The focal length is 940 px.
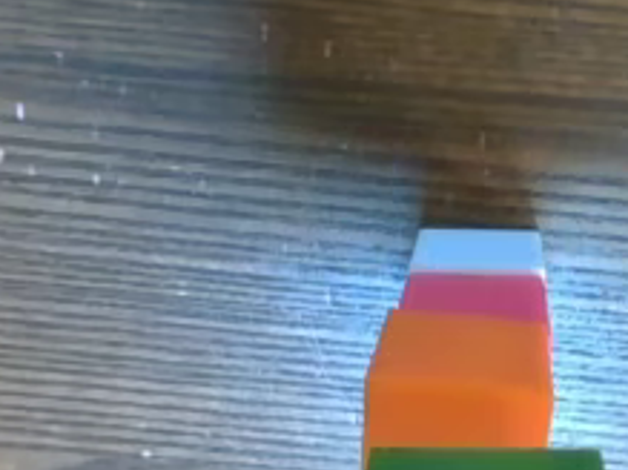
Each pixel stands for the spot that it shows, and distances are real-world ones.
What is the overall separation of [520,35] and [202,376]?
102 mm

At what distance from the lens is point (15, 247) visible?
21.6cm

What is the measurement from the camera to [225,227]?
20.7 centimetres

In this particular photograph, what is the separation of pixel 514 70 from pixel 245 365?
8.8cm

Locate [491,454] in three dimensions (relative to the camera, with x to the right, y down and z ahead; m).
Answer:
(0.018, 0.023, 0.095)

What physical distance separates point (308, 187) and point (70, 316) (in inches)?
2.42

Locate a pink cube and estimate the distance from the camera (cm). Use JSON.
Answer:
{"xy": [477, 296], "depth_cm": 15.5}

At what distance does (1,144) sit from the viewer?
0.690 feet

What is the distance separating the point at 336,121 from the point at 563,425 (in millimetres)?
84

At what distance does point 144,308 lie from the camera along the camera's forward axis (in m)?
0.215

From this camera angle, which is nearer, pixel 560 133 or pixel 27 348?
pixel 560 133

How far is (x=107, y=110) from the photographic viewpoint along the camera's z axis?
204mm

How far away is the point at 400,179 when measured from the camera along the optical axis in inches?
7.76

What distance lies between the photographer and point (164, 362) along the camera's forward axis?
218 millimetres

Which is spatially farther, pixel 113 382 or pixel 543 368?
pixel 113 382

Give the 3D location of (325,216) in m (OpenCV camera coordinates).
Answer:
(0.003, -0.004, 0.202)

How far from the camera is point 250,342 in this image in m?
0.213

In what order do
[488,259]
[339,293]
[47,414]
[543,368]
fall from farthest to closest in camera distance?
[47,414] → [339,293] → [488,259] → [543,368]

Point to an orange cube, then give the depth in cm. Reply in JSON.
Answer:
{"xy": [463, 382], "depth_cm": 12.5}
